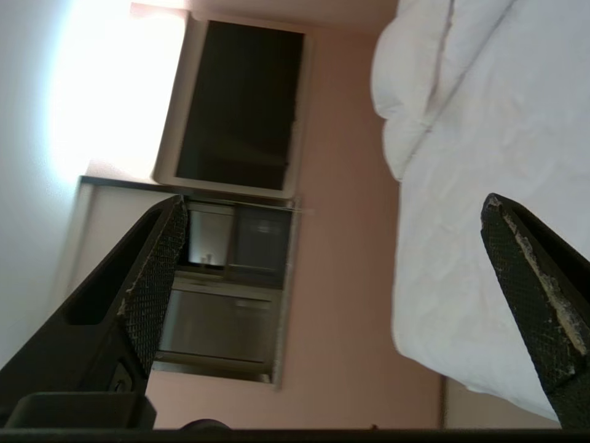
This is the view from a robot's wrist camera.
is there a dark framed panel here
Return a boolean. True
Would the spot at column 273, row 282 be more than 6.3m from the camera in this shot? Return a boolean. False
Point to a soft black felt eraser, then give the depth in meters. Not in the image.
